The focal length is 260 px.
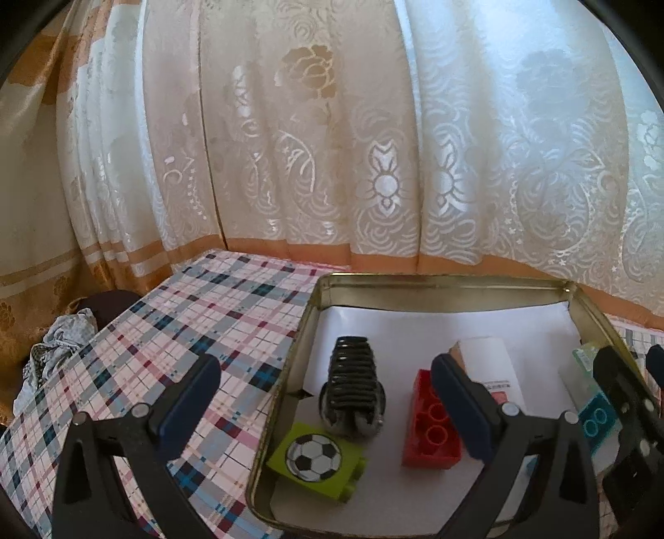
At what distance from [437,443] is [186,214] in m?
0.475

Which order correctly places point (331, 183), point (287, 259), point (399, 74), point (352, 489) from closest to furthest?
1. point (352, 489)
2. point (399, 74)
3. point (331, 183)
4. point (287, 259)

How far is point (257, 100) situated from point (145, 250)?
1.396 feet

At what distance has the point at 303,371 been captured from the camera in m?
0.179

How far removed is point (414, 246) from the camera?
0.278m

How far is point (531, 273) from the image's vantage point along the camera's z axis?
23.7 centimetres

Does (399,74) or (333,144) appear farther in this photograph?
(333,144)

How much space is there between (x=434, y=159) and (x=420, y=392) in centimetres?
20.6

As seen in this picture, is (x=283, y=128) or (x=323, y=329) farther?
(x=283, y=128)

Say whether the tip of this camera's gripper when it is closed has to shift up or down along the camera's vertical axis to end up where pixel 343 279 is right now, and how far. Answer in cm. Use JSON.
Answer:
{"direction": "up", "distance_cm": 3.8}

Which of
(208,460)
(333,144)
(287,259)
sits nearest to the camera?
(208,460)

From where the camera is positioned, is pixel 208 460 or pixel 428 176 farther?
pixel 428 176

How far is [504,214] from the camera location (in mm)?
232

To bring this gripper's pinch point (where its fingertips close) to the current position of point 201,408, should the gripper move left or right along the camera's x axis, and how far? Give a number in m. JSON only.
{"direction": "left", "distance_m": 0.047}

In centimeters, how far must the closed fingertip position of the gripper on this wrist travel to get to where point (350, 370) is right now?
2.1

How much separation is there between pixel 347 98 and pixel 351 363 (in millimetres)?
244

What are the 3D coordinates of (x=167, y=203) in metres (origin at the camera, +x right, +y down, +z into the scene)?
(-0.283, -0.144, 0.375)

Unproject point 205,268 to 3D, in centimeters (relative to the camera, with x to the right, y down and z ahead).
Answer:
(-19.3, -2.5, 37.7)

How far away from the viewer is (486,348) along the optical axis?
6.17 inches

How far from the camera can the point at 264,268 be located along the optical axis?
0.357 meters

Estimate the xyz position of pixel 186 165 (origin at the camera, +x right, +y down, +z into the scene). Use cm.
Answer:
(-23.0, -19.6, 34.3)

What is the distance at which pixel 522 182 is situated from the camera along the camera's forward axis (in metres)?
0.202

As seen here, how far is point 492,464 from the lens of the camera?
0.136 ft

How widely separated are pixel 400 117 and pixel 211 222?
13.67 inches

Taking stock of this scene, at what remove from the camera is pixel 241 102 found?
10.15 inches

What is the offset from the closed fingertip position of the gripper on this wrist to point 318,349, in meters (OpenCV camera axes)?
(-0.006, 0.020, 0.074)

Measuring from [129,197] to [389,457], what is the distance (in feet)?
1.988
